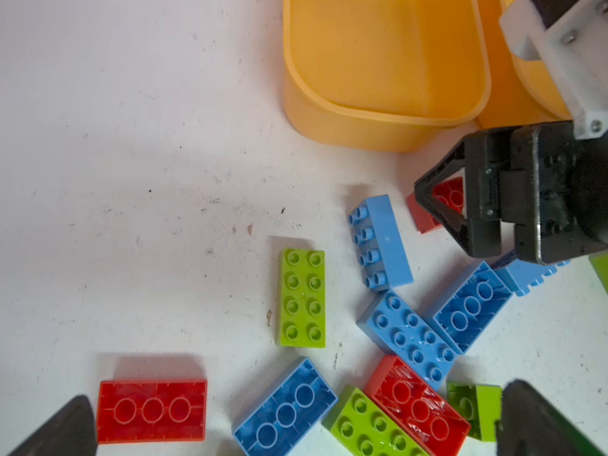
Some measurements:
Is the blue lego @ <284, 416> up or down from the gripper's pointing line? down
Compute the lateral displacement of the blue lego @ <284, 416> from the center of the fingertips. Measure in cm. right 1.2
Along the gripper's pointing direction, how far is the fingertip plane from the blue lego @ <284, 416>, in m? 0.091
